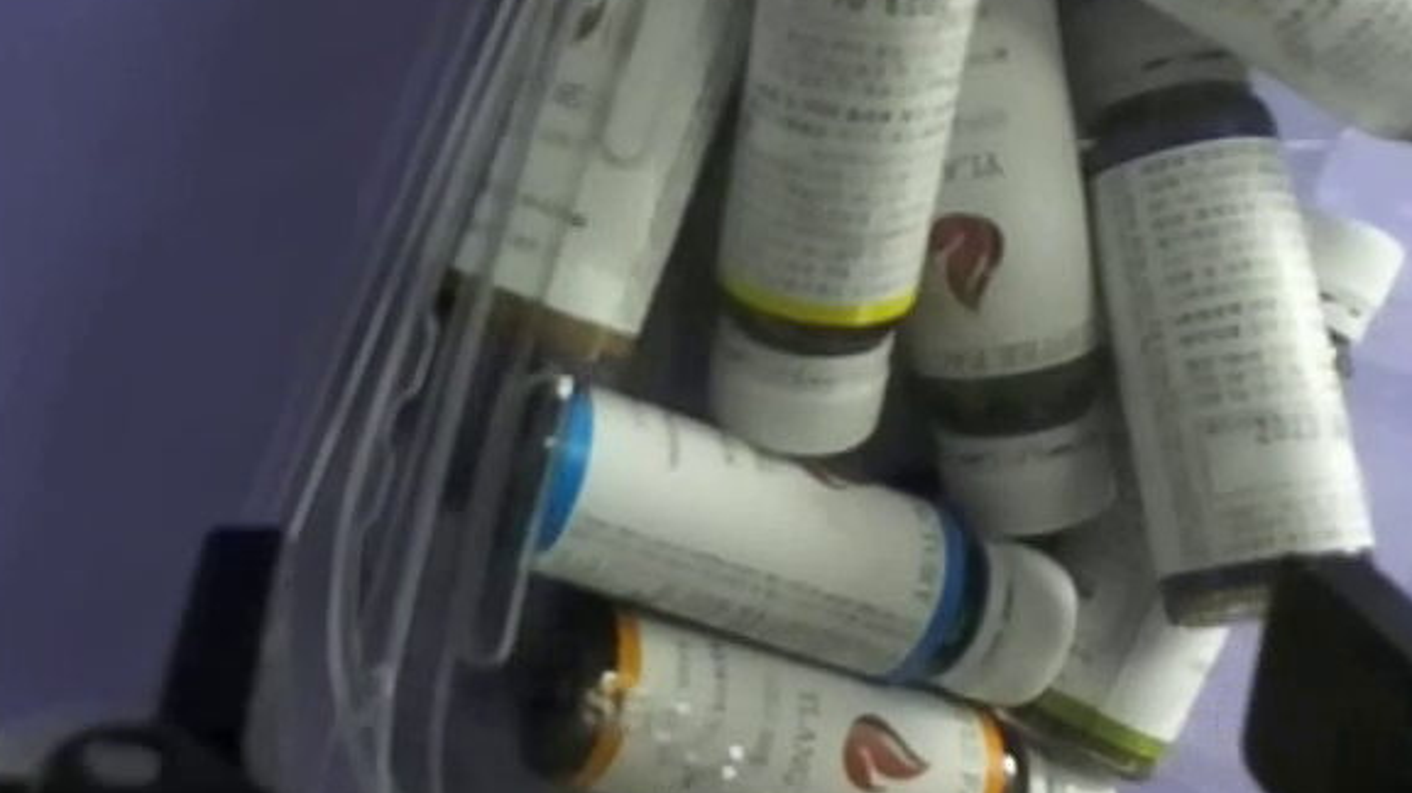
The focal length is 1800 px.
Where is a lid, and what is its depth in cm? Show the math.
Pixel: (798, 402)
Endpoints: (711, 383), (884, 399)
Apparent span = √((884 − 711)² + (399 − 383)²) = 174 px
Real span ≈ 2.1 cm
Depth = focal length × real span / apparent span = 1800 × 2.1 / 174 = 21.7 cm
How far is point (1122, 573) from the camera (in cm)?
23.1
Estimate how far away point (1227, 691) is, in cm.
26.0
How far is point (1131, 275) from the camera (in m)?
0.216
